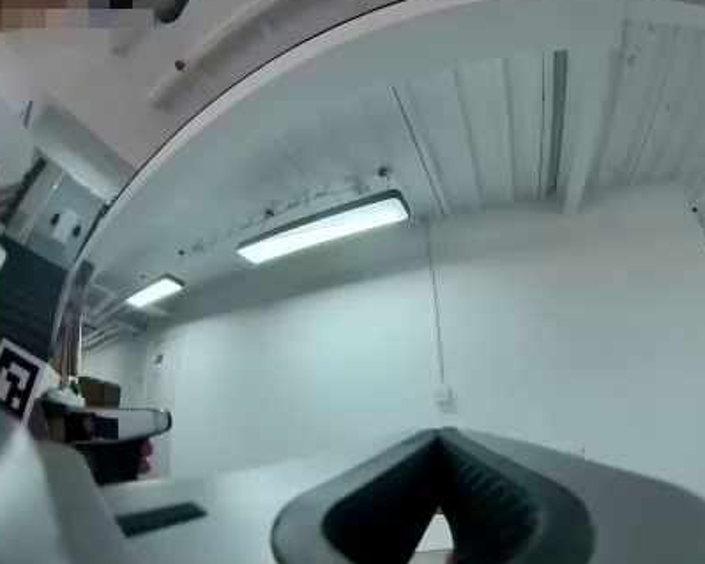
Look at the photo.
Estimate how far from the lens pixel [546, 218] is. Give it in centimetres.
144.8 centimetres
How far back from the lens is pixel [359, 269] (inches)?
82.4 inches
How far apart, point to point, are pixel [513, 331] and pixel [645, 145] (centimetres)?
155.3 centimetres
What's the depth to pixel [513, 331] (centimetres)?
130.3 centimetres
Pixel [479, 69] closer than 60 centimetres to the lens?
No
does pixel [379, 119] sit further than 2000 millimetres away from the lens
No
